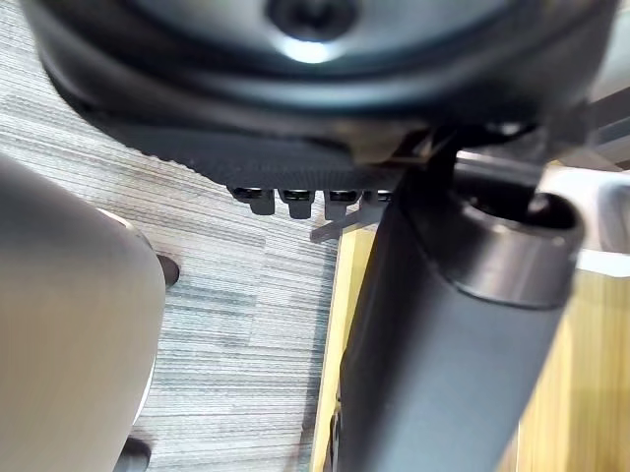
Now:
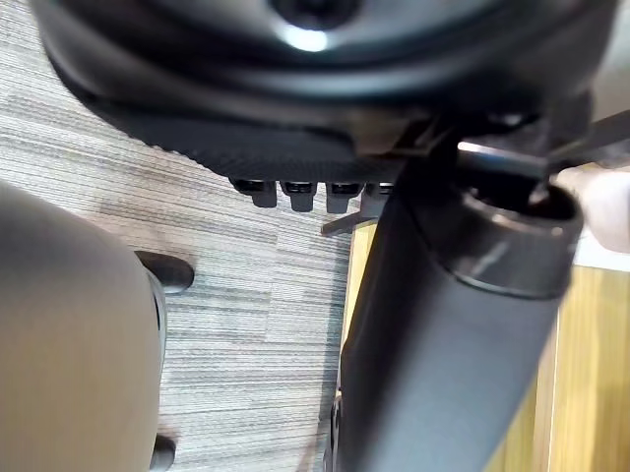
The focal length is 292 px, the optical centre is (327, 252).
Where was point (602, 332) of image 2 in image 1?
[575, 334]
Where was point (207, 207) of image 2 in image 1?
[195, 209]
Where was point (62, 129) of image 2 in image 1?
[57, 128]
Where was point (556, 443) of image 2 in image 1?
[525, 446]
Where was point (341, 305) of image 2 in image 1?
[327, 311]
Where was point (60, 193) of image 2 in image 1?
hidden
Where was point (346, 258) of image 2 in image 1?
[333, 264]
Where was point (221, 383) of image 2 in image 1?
[202, 386]
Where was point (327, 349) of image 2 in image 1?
[312, 356]
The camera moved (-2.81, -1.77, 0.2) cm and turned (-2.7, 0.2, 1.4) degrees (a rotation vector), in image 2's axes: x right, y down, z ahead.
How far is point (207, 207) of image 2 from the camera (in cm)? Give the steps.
Same point in image 1: (195, 209)
Lens distortion: small
With the camera's turn undone = (195, 209) rotated by (2.7, -0.2, -1.4) degrees = (192, 198)
Shift in x = 192 − 207 = -15 px
Pixels from centre = 192 − 327 = -135 px
Depth = (focal length × move right − pixels from centre × move ahead) / shift = (292 × (-2.81) − (-135) × 0.2) / (-15) = (-820.52 − (-27)) / (-15) = -793.52 / (-15) = 52.9 cm
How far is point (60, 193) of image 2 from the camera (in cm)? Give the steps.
Same point in image 1: hidden, so can't triangulate
Estimated depth ≈ 44.2 cm
